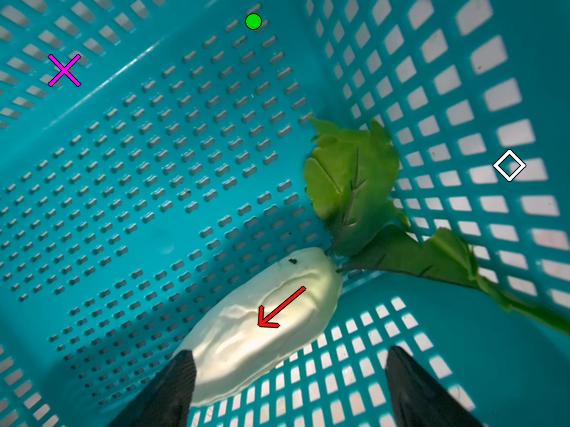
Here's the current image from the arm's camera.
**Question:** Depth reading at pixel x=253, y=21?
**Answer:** 14.4 centimeters.

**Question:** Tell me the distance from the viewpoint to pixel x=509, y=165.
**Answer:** 7.0 centimeters.

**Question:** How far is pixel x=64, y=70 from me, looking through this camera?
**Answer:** 13.8 centimeters.

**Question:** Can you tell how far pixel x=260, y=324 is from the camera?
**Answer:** 12.4 centimeters.

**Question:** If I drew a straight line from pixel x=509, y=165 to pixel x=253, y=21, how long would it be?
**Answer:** 14.3 centimeters.

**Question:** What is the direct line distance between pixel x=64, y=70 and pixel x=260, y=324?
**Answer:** 16.9 centimeters.

